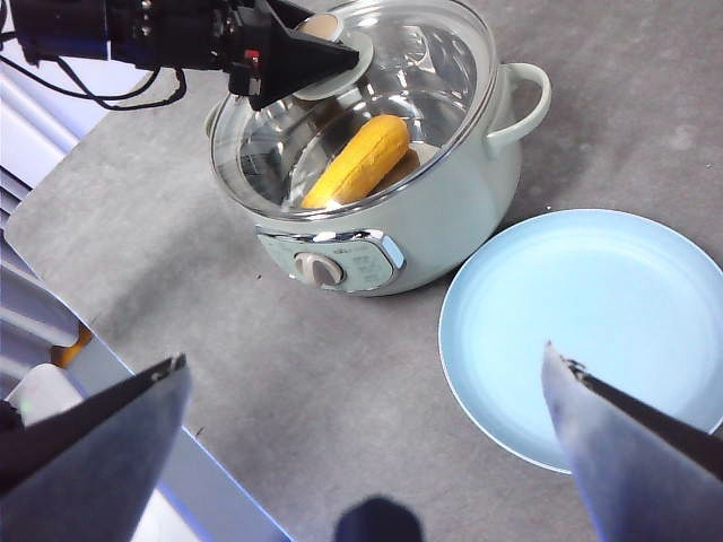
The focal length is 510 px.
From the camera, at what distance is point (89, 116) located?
1382mm

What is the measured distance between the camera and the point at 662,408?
1.103 ft

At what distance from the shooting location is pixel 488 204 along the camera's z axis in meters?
0.396

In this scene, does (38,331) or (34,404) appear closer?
(34,404)

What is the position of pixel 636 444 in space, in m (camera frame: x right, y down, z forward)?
(0.050, 0.033, 0.096)

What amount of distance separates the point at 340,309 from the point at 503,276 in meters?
0.150

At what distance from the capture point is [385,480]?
1.242 feet

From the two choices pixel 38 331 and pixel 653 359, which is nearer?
pixel 653 359

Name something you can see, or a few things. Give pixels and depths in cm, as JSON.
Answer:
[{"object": "plate", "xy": [588, 329], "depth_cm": 37.9}]

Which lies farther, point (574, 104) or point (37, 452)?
point (574, 104)

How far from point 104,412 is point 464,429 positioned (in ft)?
1.050

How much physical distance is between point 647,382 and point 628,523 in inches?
11.25

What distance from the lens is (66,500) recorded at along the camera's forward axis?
8.3cm

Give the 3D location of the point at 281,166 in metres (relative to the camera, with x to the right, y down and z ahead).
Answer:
(-0.084, -0.098, 0.484)

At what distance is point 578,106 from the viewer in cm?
49.2

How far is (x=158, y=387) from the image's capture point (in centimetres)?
11.0

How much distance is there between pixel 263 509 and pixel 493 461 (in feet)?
0.597

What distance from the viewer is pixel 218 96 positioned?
0.725m
